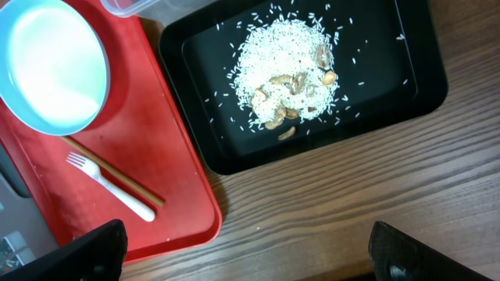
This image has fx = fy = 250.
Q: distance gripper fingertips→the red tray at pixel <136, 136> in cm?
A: 31.3
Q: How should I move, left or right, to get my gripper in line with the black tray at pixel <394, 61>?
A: right
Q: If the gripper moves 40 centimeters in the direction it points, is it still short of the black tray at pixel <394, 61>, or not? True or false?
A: False.
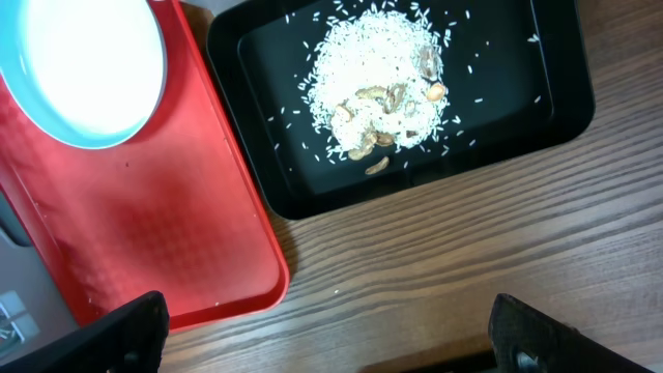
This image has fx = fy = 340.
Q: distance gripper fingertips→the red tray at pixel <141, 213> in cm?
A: 35.4
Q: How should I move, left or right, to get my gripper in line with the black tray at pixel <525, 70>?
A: right
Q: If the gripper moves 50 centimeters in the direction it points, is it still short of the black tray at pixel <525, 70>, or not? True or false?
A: False.
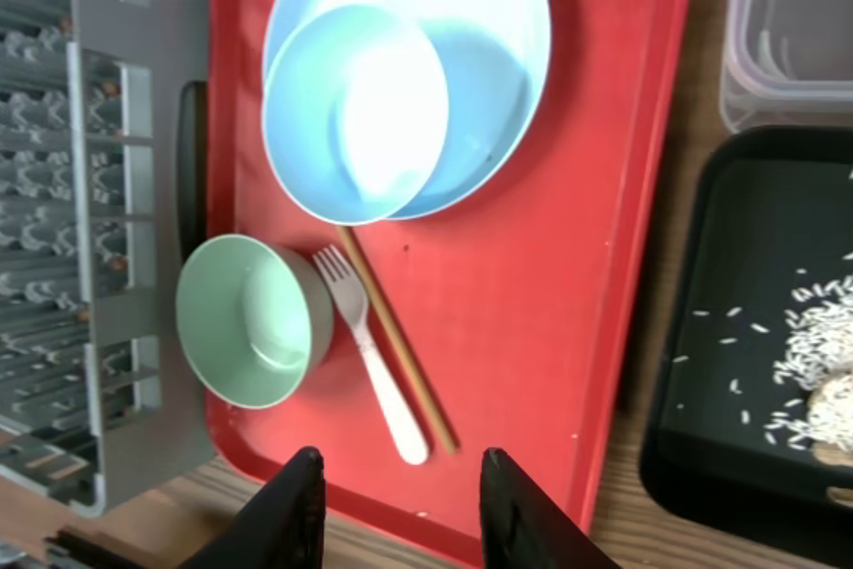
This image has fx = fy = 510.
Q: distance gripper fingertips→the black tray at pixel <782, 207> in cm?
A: 24.8
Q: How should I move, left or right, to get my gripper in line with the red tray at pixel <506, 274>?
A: right
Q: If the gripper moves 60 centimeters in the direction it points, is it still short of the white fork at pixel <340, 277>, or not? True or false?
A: False.
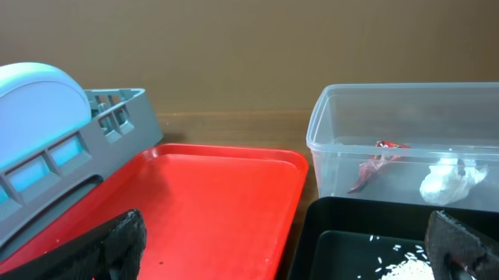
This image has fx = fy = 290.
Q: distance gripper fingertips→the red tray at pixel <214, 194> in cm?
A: 33.0
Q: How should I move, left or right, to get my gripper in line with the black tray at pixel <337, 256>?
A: right
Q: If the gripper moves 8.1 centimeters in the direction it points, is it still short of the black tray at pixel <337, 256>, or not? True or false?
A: True.
